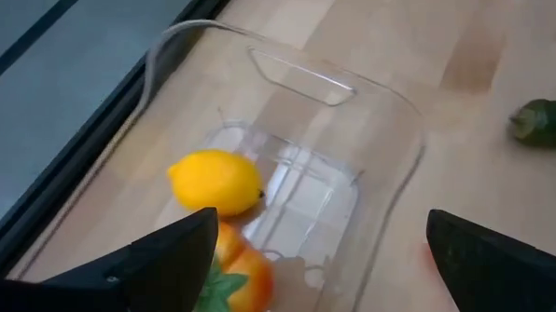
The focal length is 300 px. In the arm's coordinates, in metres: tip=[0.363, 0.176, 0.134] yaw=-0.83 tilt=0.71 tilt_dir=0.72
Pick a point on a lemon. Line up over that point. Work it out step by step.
Lemon: pixel (215, 179)
Where the gripper would land: (309, 255)
Gap right in the image ≈ -0.068 m
Gap up in the image ≈ 0.049 m
Image right, in the arm's axes = (cos(yaw), sin(yaw)) = (cos(-0.83), sin(-0.83)) = (0.675, -0.738)
Image up, in the arm's axes = (-sin(yaw), cos(yaw)) = (0.738, 0.675)
Move = gap right × image right + gap up × image up = -0.068 × (0.675, -0.738) + 0.049 × (0.738, 0.675) = (-0.010, 0.083) m
Goal = tip + move = (0.363, 0.176) + (-0.010, 0.083) = (0.353, 0.259) m
Distance to move = √((-0.010)² + 0.083²) = 0.084 m
Lined up already (within 0.02 m)? 0.084 ≥ 0.02, so no
